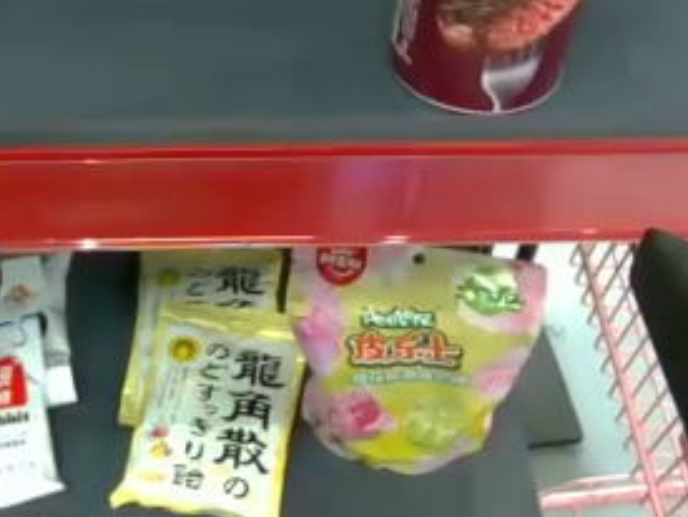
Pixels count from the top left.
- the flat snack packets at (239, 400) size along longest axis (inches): 7.2
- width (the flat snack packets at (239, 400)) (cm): 11.7
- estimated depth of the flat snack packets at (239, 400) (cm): 68.0
